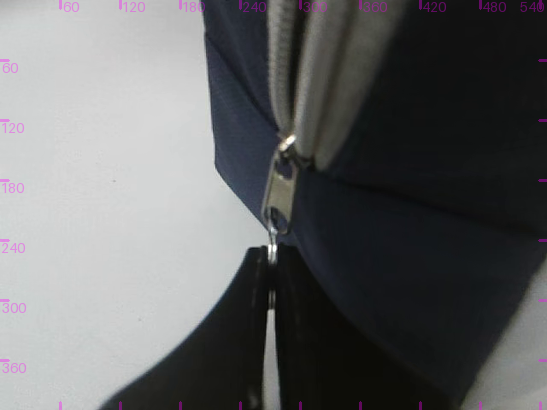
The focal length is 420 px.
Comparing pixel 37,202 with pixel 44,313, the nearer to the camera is pixel 44,313.
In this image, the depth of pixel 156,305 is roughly 7.2 inches.
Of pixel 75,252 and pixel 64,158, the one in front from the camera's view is pixel 75,252.
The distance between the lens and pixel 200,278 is 7.4 inches.
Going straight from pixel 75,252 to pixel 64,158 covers 2.4 inches.
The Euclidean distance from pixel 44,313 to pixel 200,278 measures 2.7 inches.
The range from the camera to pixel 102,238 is 7.9 inches.
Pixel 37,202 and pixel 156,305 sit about 3.5 inches from each other.
